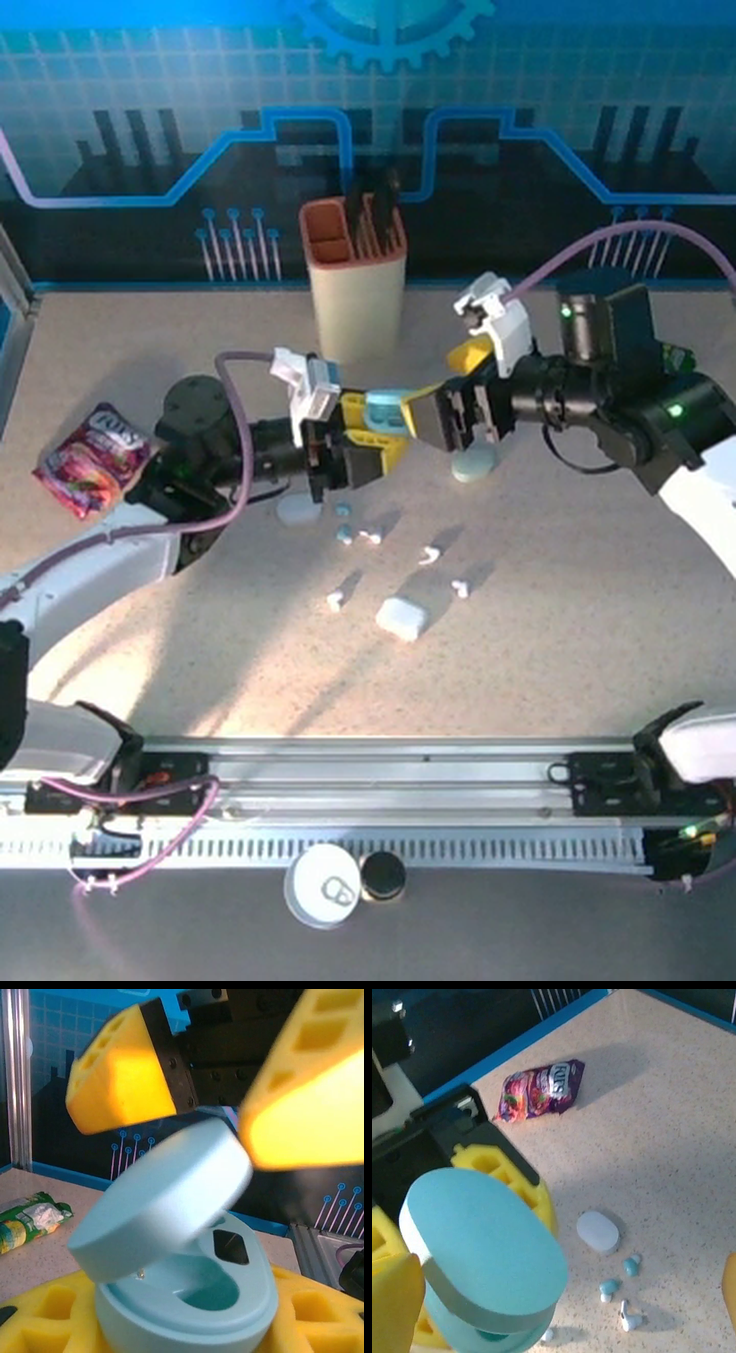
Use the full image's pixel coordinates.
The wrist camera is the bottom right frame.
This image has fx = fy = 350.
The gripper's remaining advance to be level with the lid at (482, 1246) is 11 millimetres.
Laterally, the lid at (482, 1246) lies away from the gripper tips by 27 millimetres to the left.
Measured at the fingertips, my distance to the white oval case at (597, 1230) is 354 millimetres.
